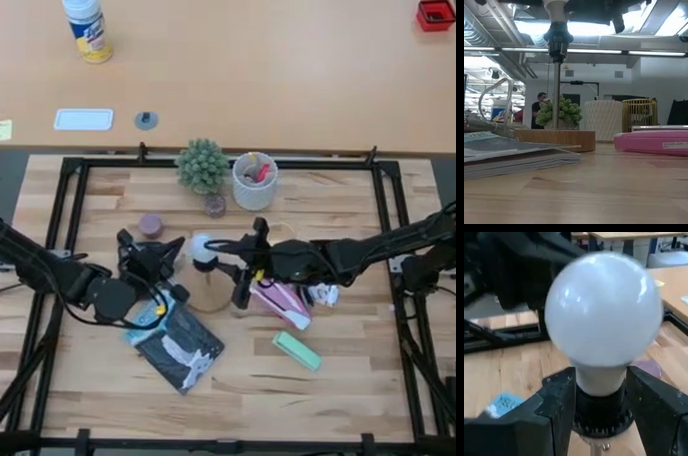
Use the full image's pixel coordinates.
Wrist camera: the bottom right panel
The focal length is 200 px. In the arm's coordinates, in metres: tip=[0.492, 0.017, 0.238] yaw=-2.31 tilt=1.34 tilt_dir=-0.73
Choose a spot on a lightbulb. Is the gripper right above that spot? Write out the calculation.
Lightbulb: pixel (602, 310)
Where the gripper would land: (603, 377)
Error right in the picture ~ -0.001 m
Error up in the picture ~ -0.011 m (measured parallel to the ground, though from here the point appears above the landing spot)
Picture right, in the arm's axes = (cos(yaw), sin(yaw)) = (cos(-2.31), sin(-2.31)) = (-0.674, -0.739)
Picture up, in the arm's axes = (-sin(yaw), cos(yaw)) = (0.739, -0.674)
Move = error right * picture right + error up * picture up = -0.001 * (-0.674, -0.739) + (-0.011) * (0.739, -0.674) = (-0.007, 0.008) m
Target = tip + move = (0.492, 0.017) + (-0.007, 0.008) = (0.485, 0.025) m
Distance to move = sqrt((-0.007)**2 + 0.008**2) = 0.011 m
Lined up (within 0.02 m)? 0.011 < 0.02, so yes
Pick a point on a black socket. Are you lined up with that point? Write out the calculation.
Black socket: pixel (599, 412)
Where the gripper would land: (603, 377)
Error right in the picture ~ -0.002 m
Error up in the picture ~ -0.008 m
Picture right, in the arm's axes = (cos(yaw), sin(yaw)) = (cos(-2.31), sin(-2.31)) = (-0.674, -0.739)
Picture up, in the arm's axes = (-sin(yaw), cos(yaw)) = (0.739, -0.674)
Move = error right * picture right + error up * picture up = -0.002 * (-0.674, -0.739) + (-0.008) * (0.739, -0.674) = (-0.005, 0.007) m
Target = tip + move = (0.492, 0.017) + (-0.005, 0.007) = (0.487, 0.024) m
Distance to move = sqrt((-0.005)**2 + 0.007**2) = 0.009 m
Lined up (within 0.02 m)? 0.009 < 0.02, so yes
